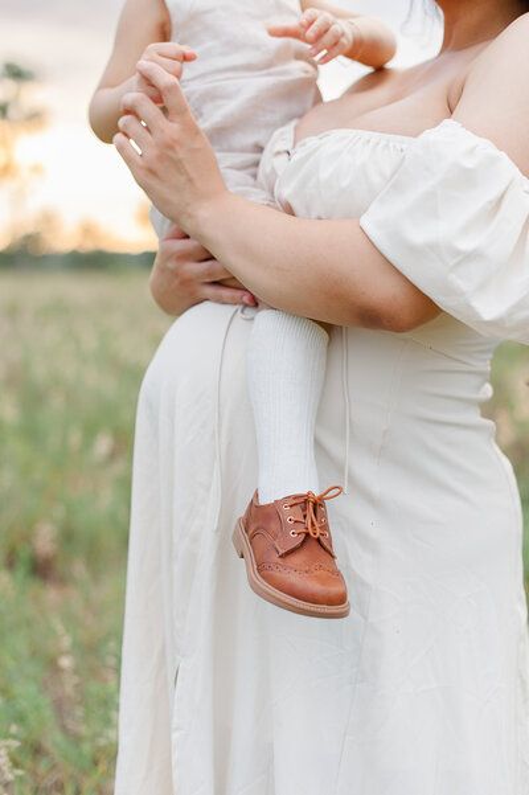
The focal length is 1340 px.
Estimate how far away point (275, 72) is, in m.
1.444
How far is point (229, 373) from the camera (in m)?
1.295
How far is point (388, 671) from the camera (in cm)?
128.0
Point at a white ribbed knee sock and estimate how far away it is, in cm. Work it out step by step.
Pixel: (286, 401)
Edge pixels: (284, 496), (286, 314)
Size in pixels = sqrt((286 - 284)**2 + (496 - 314)**2) = 182 px
Actual size ~ 16.8 cm
Depth = focal length * actual size / size in pixels = 1340 * 16.8 / 182 = 123.7 cm
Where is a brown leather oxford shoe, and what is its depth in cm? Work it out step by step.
Pixel: (292, 554)
Edge pixels: (255, 492), (325, 617)
Size in pixels = sqrt((325 - 255)**2 + (617 - 492)**2) = 143 px
Actual size ~ 12.6 cm
Depth = focal length * actual size / size in pixels = 1340 * 12.6 / 143 = 118.1 cm
